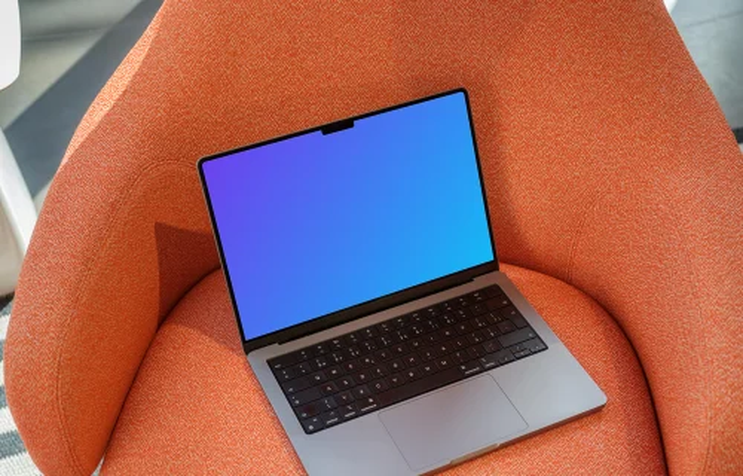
**Question:** If I set the keyboard key at [419, 387] beside the keyboard, which one is bigger?
**Answer:** keyboard

**Question:** Between the laptop hinge and the screen bezel, who has larger size in reality?
**Answer:** screen bezel

